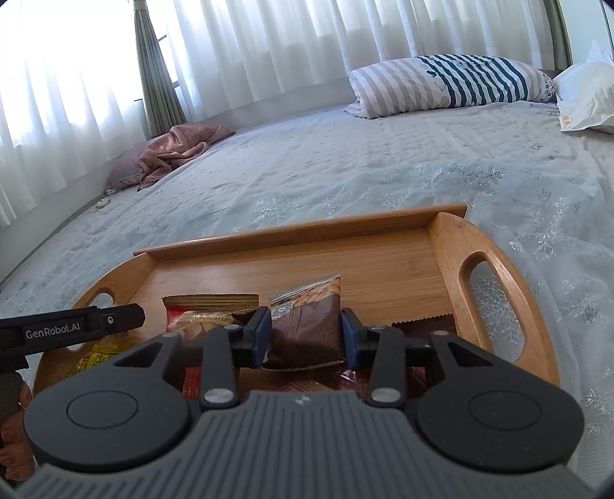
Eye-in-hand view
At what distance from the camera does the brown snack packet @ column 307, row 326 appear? Relative to the camera, the brown snack packet @ column 307, row 326 sits at a depth of 12.8 centimeters.
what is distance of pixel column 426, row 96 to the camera Looking through the camera, pixel column 426, row 96 is about 82.2 centimeters away.
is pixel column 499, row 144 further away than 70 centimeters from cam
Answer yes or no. no
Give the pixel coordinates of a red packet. column 203, row 310
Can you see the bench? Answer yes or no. no
